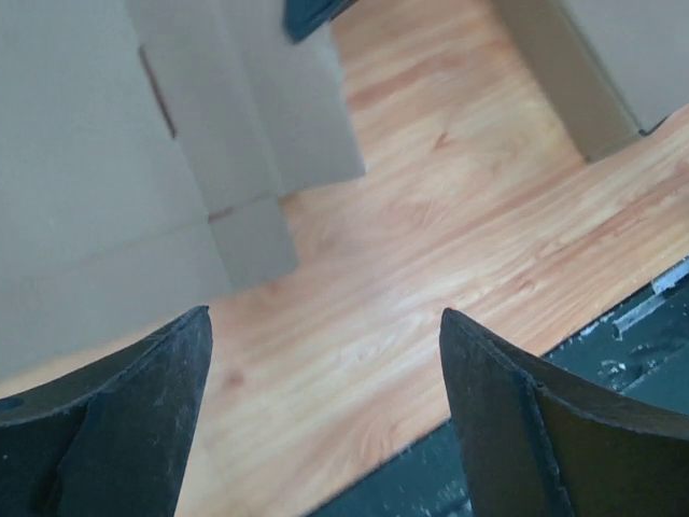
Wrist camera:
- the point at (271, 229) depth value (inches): 14.1
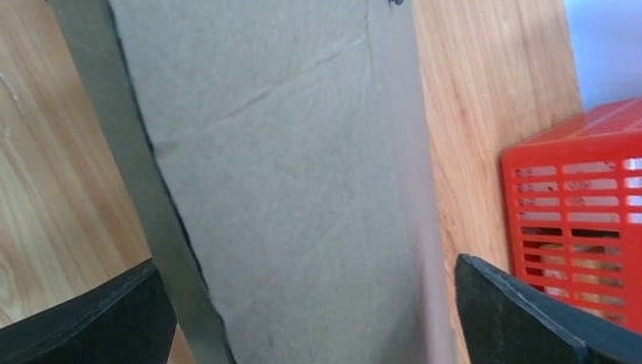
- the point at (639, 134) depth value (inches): 15.3
